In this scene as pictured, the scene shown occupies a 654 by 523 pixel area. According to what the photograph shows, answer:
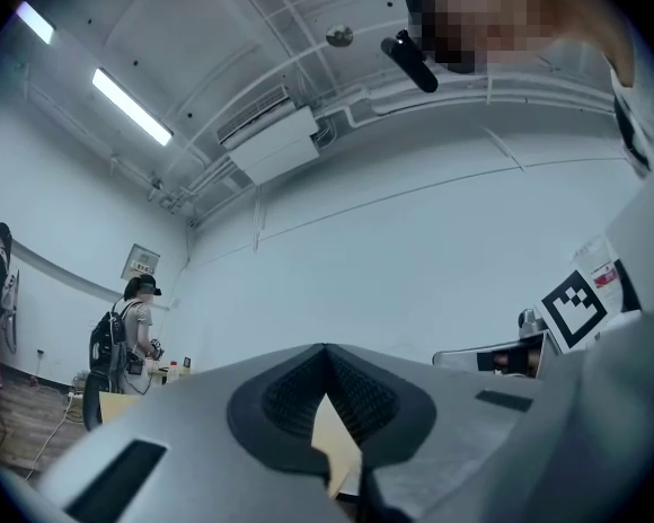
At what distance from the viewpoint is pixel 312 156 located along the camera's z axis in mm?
1659

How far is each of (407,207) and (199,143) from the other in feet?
8.525

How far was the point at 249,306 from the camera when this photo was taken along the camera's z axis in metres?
1.486

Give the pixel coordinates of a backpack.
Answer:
[122,335]

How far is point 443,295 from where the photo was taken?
2.968 ft

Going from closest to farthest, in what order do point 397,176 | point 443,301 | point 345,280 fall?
point 443,301 < point 345,280 < point 397,176

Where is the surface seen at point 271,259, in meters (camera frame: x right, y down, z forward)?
(-0.540, -0.016, 1.599)

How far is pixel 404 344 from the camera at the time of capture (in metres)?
0.891

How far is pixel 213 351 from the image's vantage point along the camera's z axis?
1.461 meters

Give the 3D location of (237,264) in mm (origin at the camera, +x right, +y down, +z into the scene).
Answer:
(-1021, 33, 1808)

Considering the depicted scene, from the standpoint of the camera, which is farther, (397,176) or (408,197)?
(397,176)

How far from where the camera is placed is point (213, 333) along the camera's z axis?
1554 millimetres

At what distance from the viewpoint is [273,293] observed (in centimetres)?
142.6

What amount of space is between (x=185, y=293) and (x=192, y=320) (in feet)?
1.901

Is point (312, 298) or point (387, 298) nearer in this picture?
point (387, 298)

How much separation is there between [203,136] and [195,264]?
186.8 cm

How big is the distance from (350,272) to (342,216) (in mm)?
525

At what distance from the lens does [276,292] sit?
141.6 cm
